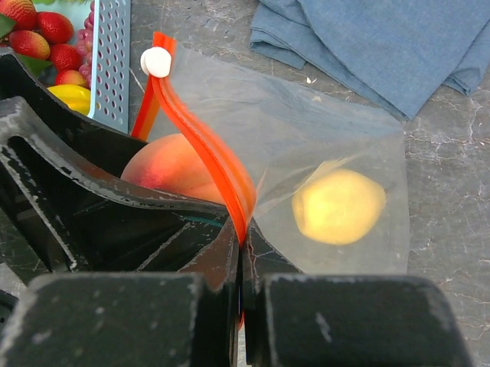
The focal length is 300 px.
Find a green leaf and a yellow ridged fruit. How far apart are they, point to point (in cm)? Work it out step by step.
Green leaf: pixel (36, 65), depth ≈ 35.1 cm
Yellow ridged fruit: pixel (338, 206), depth ≈ 29.4 cm
Offset across the image ≈ 37.7 cm
Depth offset = 35.1 − 29.4 = 5.7 cm
Distance = √(offset across the image² + depth offset²) = √(37.7² + 5.7²) = 38.1 cm
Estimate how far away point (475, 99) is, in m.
0.326
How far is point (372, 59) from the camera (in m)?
0.331
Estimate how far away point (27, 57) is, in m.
0.337
